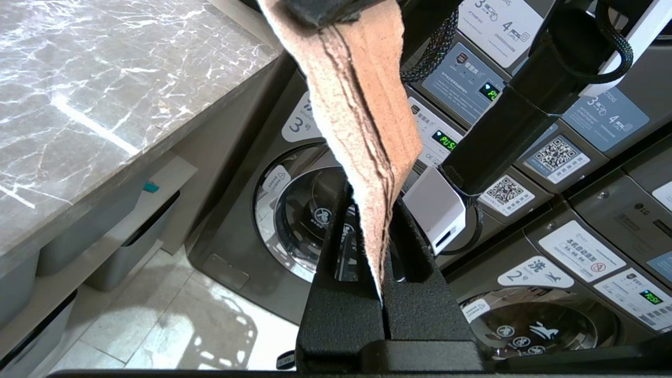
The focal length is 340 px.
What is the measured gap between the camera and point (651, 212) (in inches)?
29.73

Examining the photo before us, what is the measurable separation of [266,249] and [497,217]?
2.214 ft

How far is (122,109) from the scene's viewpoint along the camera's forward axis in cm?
44.0

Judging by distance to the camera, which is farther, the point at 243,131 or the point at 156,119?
the point at 243,131

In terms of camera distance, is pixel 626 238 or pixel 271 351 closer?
pixel 626 238

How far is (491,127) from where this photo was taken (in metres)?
0.39

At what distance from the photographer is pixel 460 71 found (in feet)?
2.22

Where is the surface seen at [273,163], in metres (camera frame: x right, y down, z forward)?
(-0.151, -0.082, 0.882)

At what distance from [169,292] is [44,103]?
96.1 centimetres

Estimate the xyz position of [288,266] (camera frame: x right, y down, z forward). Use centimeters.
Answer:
(-14.5, 23.7, 112.9)

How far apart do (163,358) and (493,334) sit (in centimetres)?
106.7

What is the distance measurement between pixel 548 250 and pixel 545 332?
367mm

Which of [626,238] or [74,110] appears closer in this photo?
[74,110]

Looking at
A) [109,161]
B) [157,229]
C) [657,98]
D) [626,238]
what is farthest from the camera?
[157,229]

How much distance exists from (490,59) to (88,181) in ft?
2.22

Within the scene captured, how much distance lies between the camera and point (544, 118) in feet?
1.19

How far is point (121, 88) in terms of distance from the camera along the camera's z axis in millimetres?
464

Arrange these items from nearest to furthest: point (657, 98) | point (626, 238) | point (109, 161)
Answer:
point (109, 161), point (657, 98), point (626, 238)

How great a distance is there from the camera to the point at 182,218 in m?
1.09

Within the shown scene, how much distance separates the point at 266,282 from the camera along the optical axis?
3.950 ft

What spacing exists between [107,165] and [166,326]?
3.057ft

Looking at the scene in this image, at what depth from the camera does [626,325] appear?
98.4cm

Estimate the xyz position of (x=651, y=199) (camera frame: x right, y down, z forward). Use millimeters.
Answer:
(703, 9, 738)
